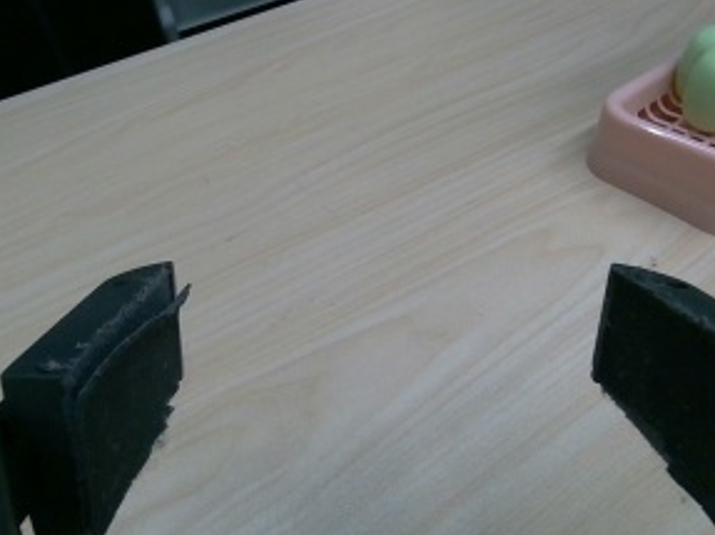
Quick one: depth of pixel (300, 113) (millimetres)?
Depth: 332 mm.
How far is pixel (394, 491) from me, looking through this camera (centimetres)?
17.0 cm from the camera.
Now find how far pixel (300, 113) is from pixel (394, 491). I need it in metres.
Around 0.236 m.
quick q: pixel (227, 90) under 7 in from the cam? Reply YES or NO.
NO
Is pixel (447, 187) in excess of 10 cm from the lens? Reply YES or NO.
YES
